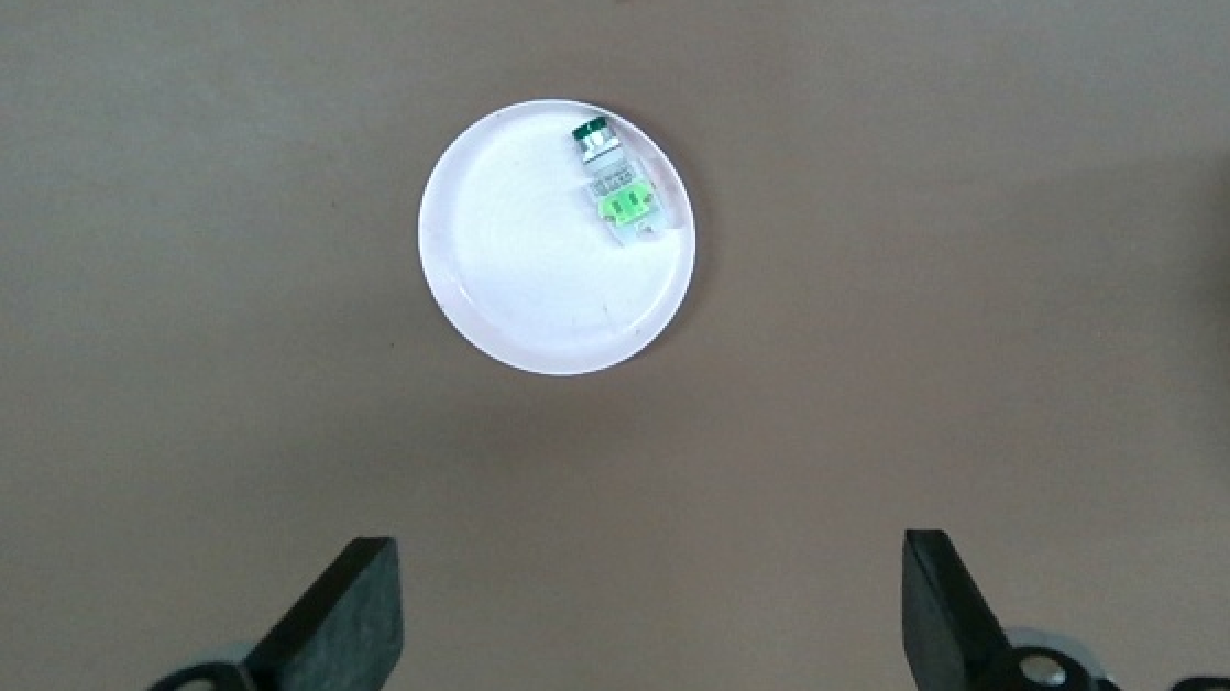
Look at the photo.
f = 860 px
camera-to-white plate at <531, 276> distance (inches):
23.0
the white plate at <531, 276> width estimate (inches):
7.3
